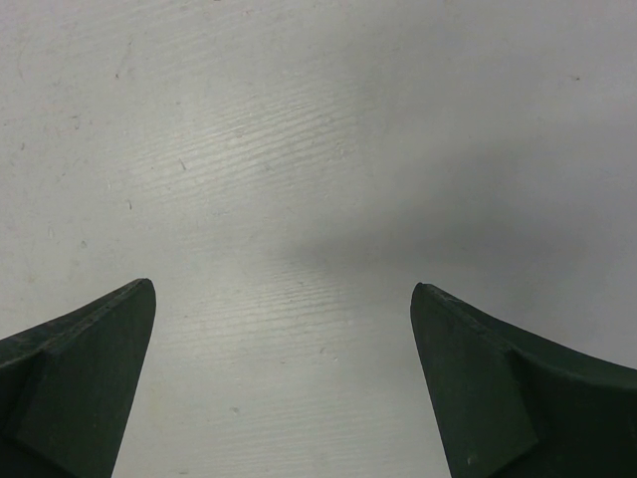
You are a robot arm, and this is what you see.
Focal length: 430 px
Q1. Need depth of the spot at x=374, y=175 from the camera. I need it in centimeters. Answer in JSON.
A1. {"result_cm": 21.4}

Q2. Pick the farther one: the spot at x=321, y=389 or the spot at x=629, y=76. Answer in JSON.
A2. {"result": "spot at x=321, y=389"}

Q3. Of the spot at x=78, y=322 and the spot at x=605, y=61, which has the smaller depth? Answer in JSON.
A3. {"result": "spot at x=78, y=322"}

Q4. Can you tell how far the spot at x=509, y=103 is from the camera, in centimeters? Answer in JSON.
A4. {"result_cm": 20.3}

Q5. From the camera, how far is the spot at x=421, y=372, in centimeters? Answer in JSON.
A5. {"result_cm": 22.8}

Q6. How far is the spot at x=78, y=322 located from the spot at x=605, y=61, in centimeters? Answer in JSON.
A6. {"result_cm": 22.9}

Q7. In three-dimensional space, how far apart are the spot at x=321, y=389 and the spot at x=509, y=103, in centimeters? Answer in JSON.
A7. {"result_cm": 17.1}

Q8. How far are the spot at x=421, y=372 and the spot at x=629, y=76 from each other, in centimeters? Answer in JSON.
A8. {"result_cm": 16.7}

